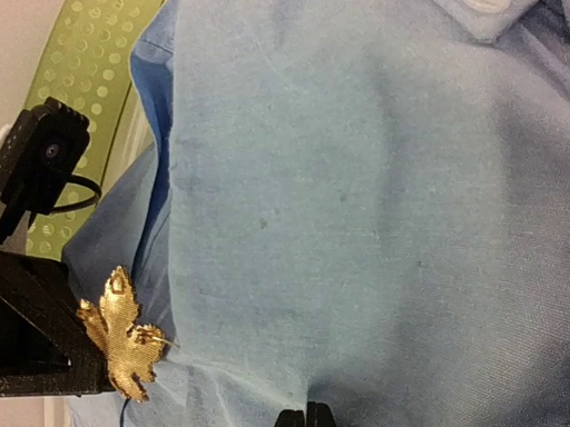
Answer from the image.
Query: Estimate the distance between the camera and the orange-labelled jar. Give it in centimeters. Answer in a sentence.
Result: I don't see any orange-labelled jar in this image.
Query: Give the pixel coordinates of the brooch.
Result: (124, 343)
